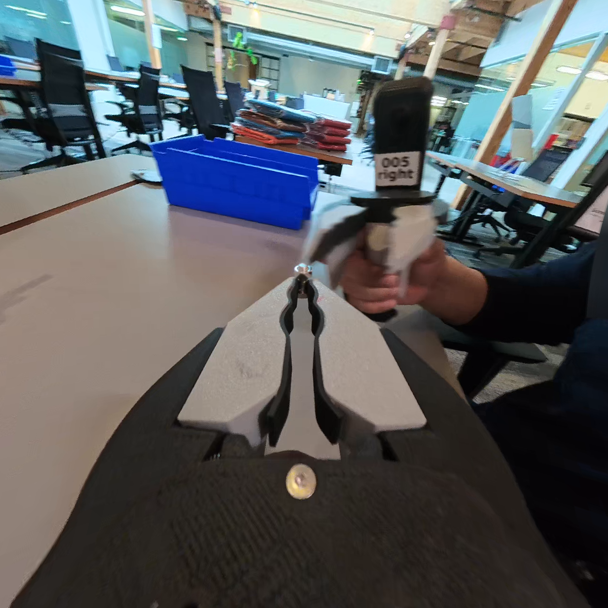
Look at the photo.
Q1. Please estimate how far pixel 136,374 lies from pixel 2,457. Measure in centimeters.
A1. Approx. 8 centimeters.

Q2. Is the separation between pixel 136,374 and the camera under 40 centimeters? Reply YES or NO.
A2. YES.

Q3. What is the depth value of pixel 345,166 in centimeters?
A3. Approx. 492 centimeters.

Q4. Which of these is closer to the viewer: pixel 540,281 or pixel 455,12?
A4. Pixel 540,281.

Q5. Is pixel 423,122 more in the foreground than pixel 321,176? Reply YES or NO.
A5. YES.

Q6. Depth reading at pixel 2,457 in centimeters?
A6. Approx. 16 centimeters.

Q7. need distance pixel 321,176 to pixel 345,166
Measure in centimeters.
A7. Approx. 149 centimeters.

Q8. Now find how far pixel 423,122 is from pixel 540,281. Measure in centimeters.
A8. Approx. 29 centimeters.

